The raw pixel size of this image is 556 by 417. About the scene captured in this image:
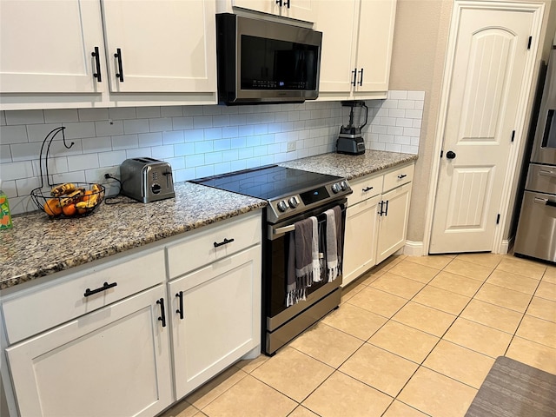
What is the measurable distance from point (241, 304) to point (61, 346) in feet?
2.91

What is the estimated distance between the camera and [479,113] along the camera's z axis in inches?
135

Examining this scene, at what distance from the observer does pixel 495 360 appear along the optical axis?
233 cm

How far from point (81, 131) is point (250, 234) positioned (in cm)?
93

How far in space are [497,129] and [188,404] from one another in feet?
10.6

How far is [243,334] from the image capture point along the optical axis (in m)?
2.15

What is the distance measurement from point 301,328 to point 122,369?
3.92 ft

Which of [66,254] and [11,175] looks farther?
[11,175]

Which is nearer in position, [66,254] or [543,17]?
[66,254]

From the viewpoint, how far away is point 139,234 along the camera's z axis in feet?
5.11

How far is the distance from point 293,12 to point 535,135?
2.47m

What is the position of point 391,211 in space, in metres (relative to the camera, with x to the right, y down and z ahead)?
(0.94, 0.03, 3.34)

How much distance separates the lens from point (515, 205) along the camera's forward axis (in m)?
3.87

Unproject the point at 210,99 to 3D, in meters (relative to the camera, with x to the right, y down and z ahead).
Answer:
(-0.34, -0.56, 2.07)

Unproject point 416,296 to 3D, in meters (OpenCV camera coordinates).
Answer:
(1.04, 0.66, 3.04)

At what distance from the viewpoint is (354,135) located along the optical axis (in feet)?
11.3

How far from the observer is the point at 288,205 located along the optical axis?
2107 millimetres

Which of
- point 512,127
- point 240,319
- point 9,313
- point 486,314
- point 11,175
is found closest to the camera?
point 9,313

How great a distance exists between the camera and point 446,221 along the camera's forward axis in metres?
3.71

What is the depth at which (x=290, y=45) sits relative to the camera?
7.45 feet

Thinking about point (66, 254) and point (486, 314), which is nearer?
point (66, 254)

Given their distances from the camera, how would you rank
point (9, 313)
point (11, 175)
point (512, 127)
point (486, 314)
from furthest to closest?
point (512, 127) → point (486, 314) → point (11, 175) → point (9, 313)

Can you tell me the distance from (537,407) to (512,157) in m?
2.24
